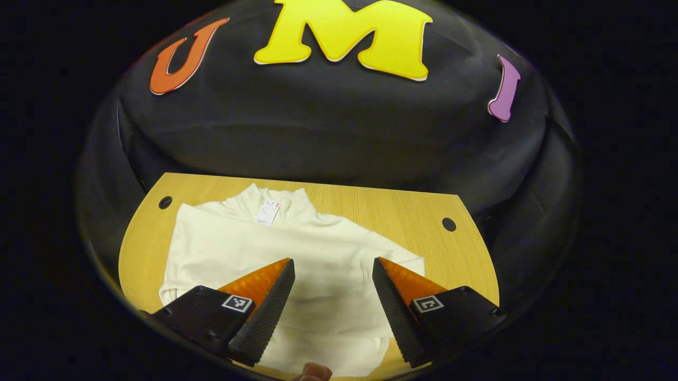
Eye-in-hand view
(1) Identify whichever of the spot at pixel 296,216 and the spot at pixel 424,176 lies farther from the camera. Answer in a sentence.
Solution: That's the spot at pixel 424,176.
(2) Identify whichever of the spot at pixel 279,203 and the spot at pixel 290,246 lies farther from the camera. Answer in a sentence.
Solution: That's the spot at pixel 279,203.
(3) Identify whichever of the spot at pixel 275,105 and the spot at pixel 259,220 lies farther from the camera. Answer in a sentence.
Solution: That's the spot at pixel 259,220.
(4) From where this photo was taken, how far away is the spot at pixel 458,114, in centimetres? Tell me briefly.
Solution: Approximately 28.6 cm.
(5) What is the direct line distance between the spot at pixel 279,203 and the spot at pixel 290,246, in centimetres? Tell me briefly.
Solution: 13.4 cm or so.
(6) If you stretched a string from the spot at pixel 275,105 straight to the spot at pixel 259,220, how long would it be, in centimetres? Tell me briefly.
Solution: About 28.8 cm.
